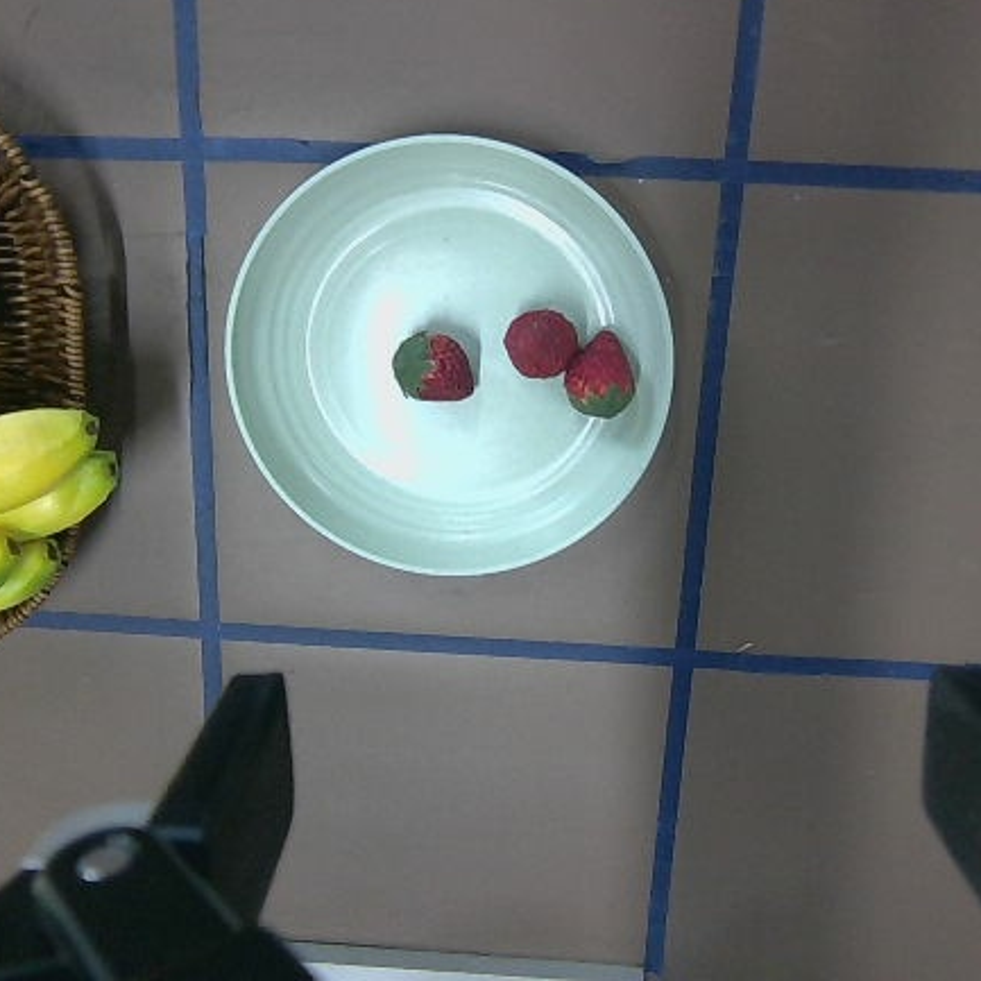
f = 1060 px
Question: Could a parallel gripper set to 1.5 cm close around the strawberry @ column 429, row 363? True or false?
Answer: False.

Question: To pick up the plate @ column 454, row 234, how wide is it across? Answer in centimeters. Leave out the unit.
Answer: 19.4

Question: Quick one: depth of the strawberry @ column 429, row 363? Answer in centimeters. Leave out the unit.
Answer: 45.2

